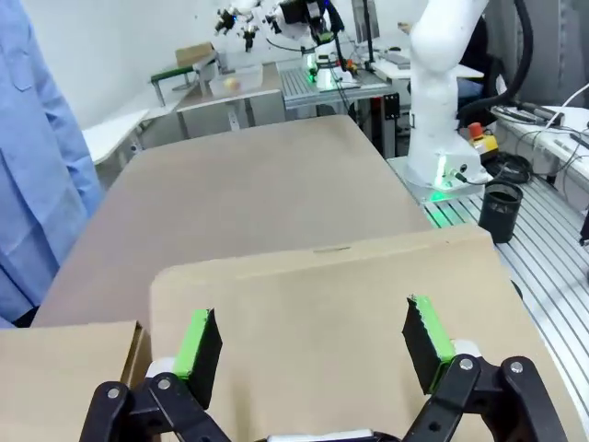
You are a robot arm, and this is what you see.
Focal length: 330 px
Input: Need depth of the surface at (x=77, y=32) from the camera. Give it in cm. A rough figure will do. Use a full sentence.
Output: Measured from the camera, the surface at (x=77, y=32) is 209 centimeters away.
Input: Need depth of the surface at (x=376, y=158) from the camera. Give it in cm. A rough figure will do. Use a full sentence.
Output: Measured from the camera, the surface at (x=376, y=158) is 61 centimeters away.
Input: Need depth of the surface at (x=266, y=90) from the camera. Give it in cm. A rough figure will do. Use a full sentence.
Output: Measured from the camera, the surface at (x=266, y=90) is 159 centimeters away.
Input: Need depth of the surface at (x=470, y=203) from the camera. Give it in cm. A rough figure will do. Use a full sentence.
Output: Measured from the camera, the surface at (x=470, y=203) is 68 centimeters away.
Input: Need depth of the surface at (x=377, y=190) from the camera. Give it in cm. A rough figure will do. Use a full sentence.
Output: Measured from the camera, the surface at (x=377, y=190) is 52 centimeters away.
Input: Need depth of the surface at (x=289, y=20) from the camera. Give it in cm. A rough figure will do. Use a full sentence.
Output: Measured from the camera, the surface at (x=289, y=20) is 61 centimeters away.
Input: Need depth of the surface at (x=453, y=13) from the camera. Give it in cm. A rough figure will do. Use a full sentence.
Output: The distance between the lens and the surface at (x=453, y=13) is 48 centimeters.
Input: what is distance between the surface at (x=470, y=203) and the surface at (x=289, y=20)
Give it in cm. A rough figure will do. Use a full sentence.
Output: Taking depth into account, the surface at (x=470, y=203) and the surface at (x=289, y=20) are 56 centimeters apart.
